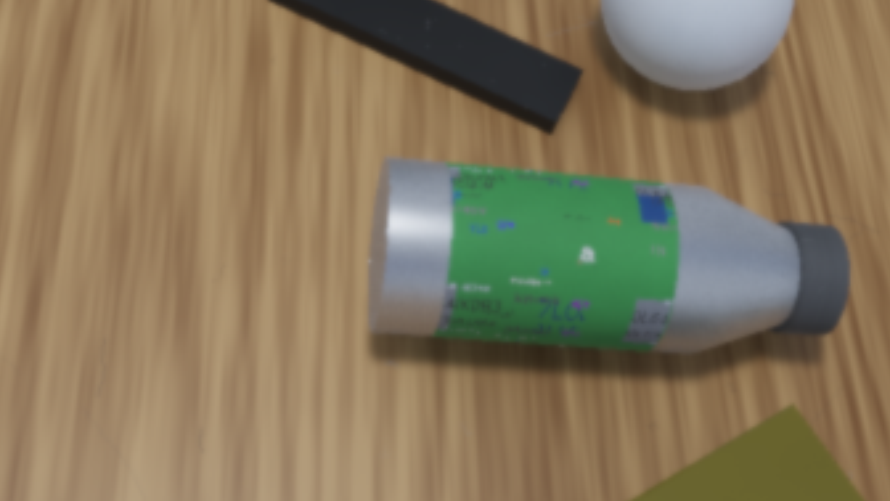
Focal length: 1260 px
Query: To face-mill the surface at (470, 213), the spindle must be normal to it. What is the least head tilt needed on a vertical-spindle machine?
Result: 5 deg.
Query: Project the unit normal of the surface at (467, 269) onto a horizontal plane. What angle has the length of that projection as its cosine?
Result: 49 deg.
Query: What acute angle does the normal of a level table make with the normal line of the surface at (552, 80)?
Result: 0 deg.
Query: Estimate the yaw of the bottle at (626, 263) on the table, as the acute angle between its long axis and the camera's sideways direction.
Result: 0 deg.
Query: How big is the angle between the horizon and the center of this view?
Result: 59 deg.
